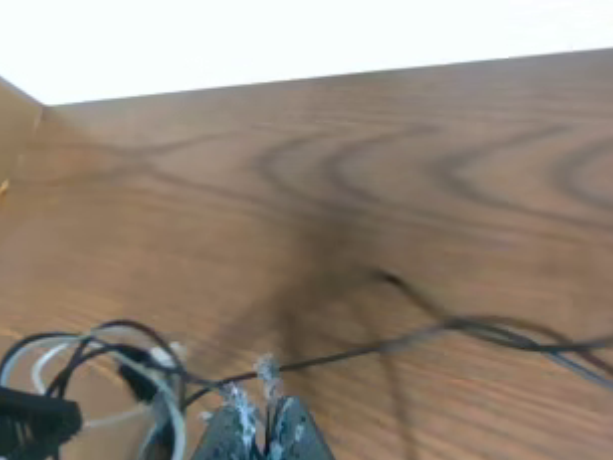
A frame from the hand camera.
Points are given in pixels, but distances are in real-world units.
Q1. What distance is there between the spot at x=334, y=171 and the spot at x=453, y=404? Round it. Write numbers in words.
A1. twenty-four centimetres

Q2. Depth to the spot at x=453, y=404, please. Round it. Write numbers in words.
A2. forty-five centimetres

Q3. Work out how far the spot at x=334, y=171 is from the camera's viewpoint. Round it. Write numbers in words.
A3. sixty centimetres

